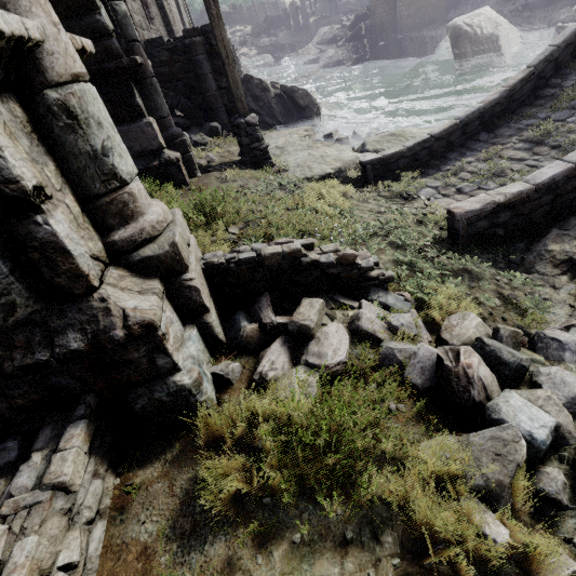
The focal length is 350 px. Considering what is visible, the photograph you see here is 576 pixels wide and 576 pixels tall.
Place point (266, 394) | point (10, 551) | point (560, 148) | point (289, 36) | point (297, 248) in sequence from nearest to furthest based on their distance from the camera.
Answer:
1. point (10, 551)
2. point (266, 394)
3. point (297, 248)
4. point (560, 148)
5. point (289, 36)

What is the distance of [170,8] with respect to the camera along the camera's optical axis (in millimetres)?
21581

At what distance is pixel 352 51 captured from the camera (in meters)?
41.4

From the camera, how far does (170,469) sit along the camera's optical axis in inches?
105

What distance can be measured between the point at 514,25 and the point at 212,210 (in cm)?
3374

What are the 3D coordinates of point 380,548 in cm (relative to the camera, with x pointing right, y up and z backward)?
(58, -161, -217)

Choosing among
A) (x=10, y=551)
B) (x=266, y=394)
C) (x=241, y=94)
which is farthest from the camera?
(x=241, y=94)

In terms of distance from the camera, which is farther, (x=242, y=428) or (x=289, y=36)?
(x=289, y=36)

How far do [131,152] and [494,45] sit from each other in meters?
26.6

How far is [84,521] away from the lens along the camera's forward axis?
7.34 feet

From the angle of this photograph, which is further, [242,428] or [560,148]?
[560,148]

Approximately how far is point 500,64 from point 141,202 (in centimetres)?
2964

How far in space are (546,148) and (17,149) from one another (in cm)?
874

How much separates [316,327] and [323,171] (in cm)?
637

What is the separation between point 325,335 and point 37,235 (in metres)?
2.41

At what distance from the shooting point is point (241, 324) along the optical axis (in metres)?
3.59

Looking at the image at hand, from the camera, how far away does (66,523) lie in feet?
6.88

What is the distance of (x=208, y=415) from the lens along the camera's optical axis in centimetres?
274

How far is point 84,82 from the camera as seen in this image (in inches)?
102

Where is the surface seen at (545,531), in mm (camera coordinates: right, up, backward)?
(1727, -1624, -2276)

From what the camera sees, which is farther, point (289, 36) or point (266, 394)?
point (289, 36)

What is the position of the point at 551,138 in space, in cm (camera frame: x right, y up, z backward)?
(564, 319, -696)

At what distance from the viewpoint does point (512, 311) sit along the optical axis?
14.6 feet
